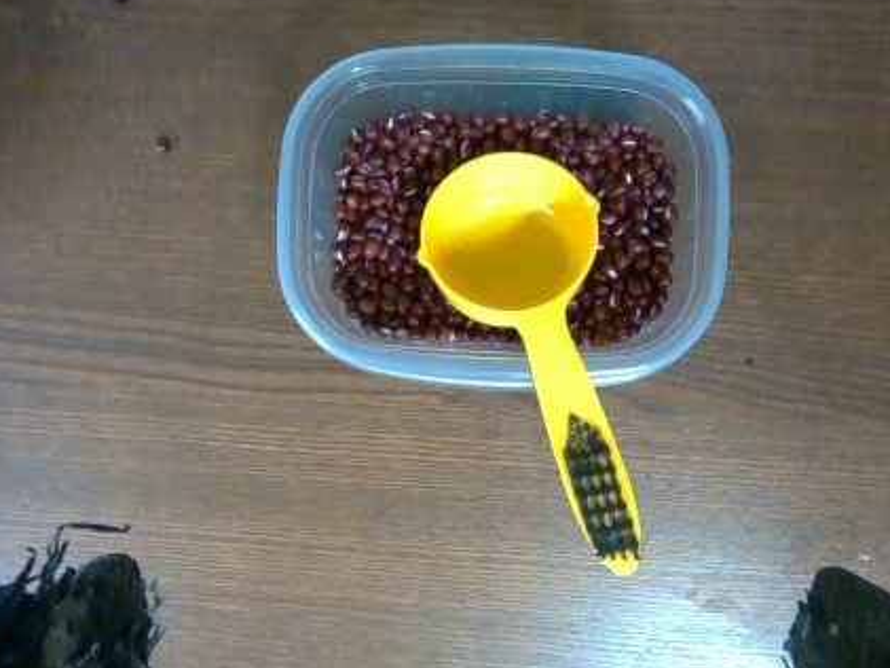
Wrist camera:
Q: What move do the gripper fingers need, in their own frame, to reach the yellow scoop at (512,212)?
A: 1.1 cm right, 0.9 cm up and 18.7 cm forward
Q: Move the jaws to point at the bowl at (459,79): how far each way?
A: 0.9 cm left and 5.6 cm up
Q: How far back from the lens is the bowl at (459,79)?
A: 25.2 cm
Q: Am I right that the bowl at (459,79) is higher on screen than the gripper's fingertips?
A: yes
